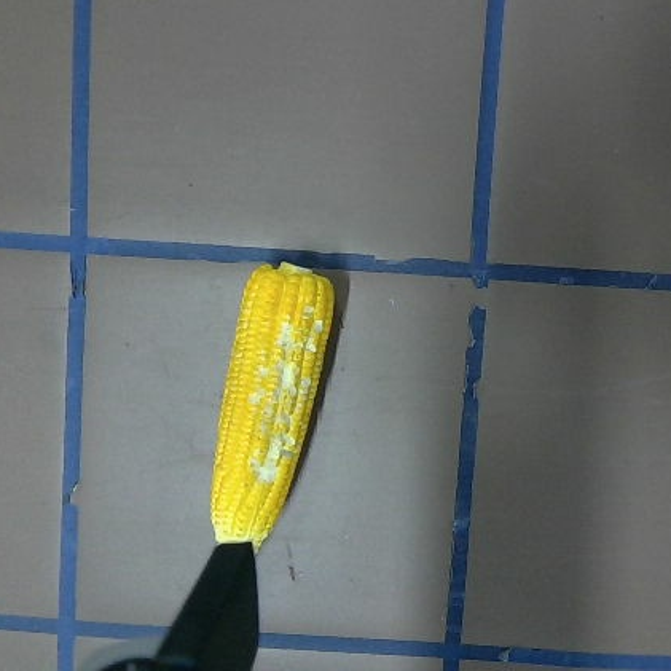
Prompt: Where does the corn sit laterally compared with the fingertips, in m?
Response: left: 0.088

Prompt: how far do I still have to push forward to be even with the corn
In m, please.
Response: 0.238

